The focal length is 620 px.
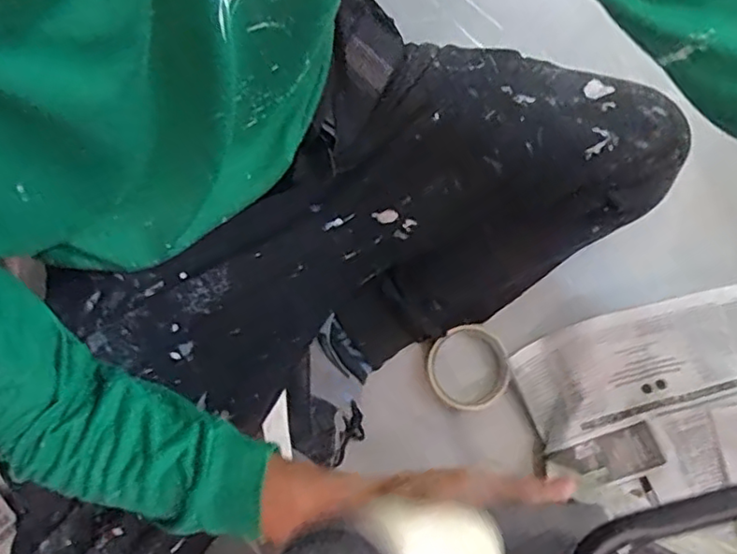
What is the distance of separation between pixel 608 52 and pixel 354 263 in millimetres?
434

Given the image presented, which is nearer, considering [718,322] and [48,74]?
[48,74]

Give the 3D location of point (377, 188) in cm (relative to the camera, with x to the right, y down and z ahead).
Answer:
(0.8, -8.1, 56.7)

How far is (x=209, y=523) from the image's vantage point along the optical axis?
395mm

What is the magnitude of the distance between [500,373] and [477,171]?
0.23 m

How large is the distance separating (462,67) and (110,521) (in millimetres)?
506

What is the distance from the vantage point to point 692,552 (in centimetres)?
60.2

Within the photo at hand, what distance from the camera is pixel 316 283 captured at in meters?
0.56

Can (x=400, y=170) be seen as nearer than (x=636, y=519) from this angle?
No

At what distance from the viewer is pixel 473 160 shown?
1.917 ft

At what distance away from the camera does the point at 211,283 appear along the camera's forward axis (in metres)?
0.53

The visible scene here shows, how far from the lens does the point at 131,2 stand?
290mm

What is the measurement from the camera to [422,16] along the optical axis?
772 millimetres

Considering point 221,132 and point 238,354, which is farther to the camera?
point 238,354

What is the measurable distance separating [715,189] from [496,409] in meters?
0.35

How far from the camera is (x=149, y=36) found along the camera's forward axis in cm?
31.1

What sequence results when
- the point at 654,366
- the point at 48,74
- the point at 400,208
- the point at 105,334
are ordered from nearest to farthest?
the point at 48,74 < the point at 105,334 < the point at 400,208 < the point at 654,366

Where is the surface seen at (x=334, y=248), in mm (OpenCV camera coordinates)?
(-31, -26, 561)

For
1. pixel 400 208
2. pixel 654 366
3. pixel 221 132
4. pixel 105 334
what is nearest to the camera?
pixel 221 132

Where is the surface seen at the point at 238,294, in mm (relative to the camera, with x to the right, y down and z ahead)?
(-113, 15, 538)

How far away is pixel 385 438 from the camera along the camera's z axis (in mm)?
662

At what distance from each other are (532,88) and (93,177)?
40.9 cm

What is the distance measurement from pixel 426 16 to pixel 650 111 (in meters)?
0.32
